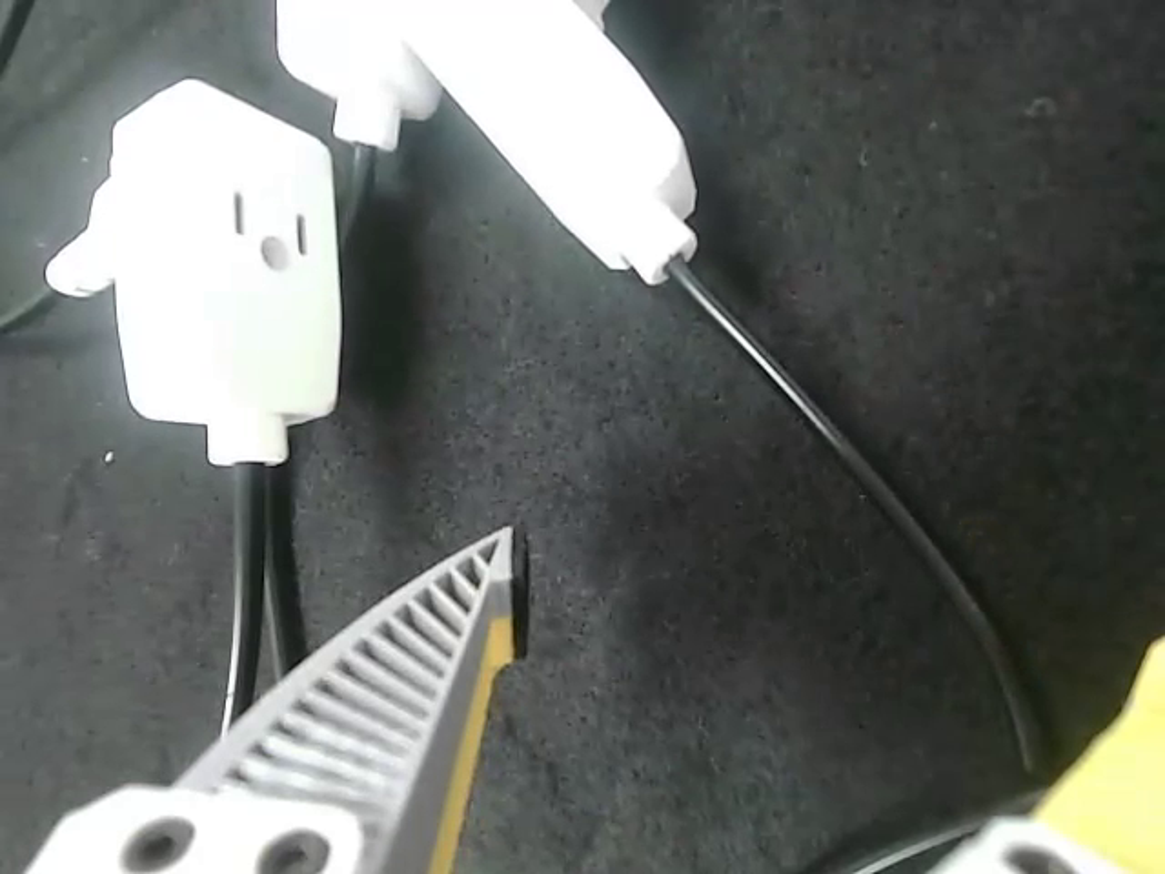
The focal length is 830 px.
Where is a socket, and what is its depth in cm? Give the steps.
Position in the image: (226, 274)
Edges: (150, 419), (292, 127)
Apparent span = √((292 − 150)² + (419 − 127)²) = 325 px
True span ≈ 5.2 cm
Depth = focal length × true span ÷ apparent span = 830 × 5.2 ÷ 325 = 13.3 cm
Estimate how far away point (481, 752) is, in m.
0.143
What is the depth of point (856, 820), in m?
0.126
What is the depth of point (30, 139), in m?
0.180
